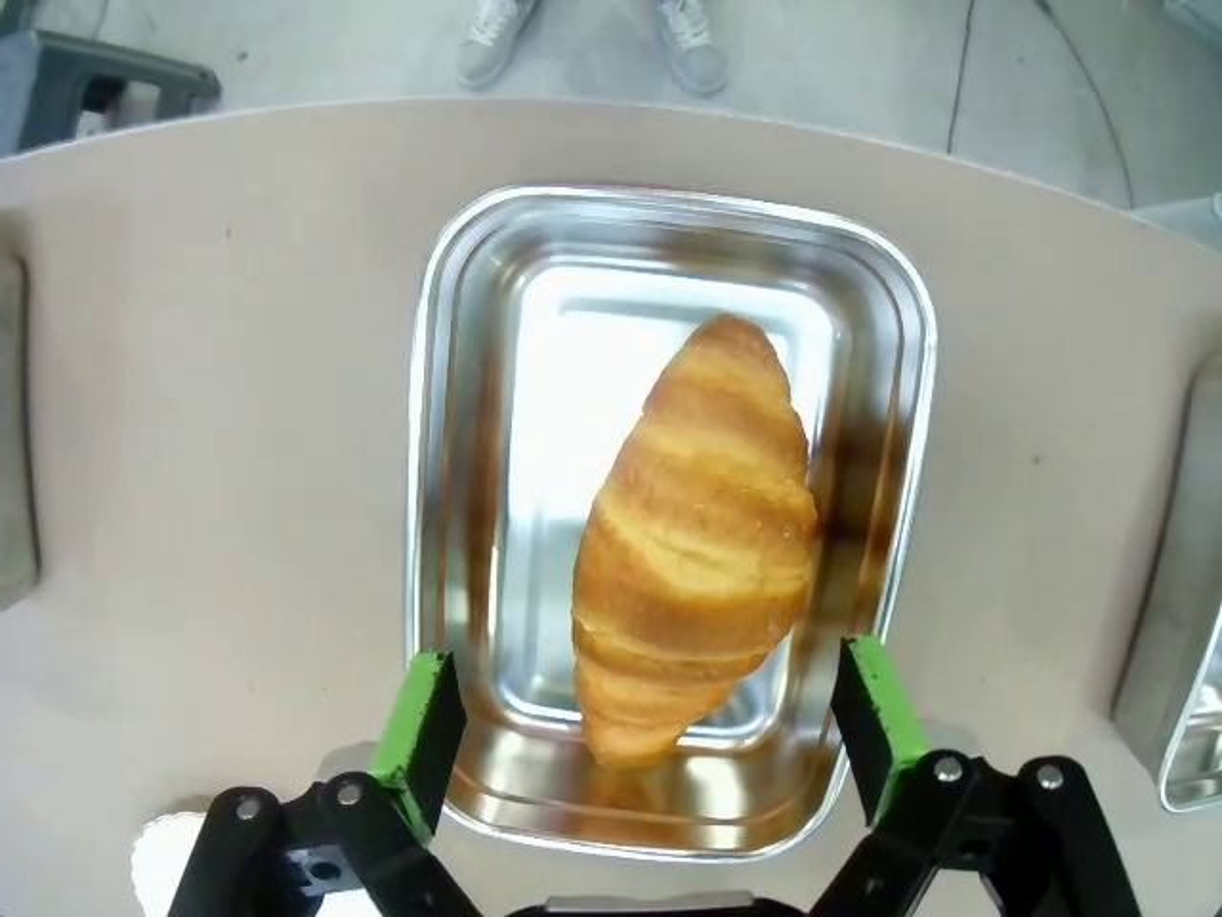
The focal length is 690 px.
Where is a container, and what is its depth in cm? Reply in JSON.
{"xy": [436, 476], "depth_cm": 17.4}
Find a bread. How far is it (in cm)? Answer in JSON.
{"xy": [695, 537], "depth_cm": 17.5}
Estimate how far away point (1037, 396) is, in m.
0.21
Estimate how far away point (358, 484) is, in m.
0.23
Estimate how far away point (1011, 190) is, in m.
0.19
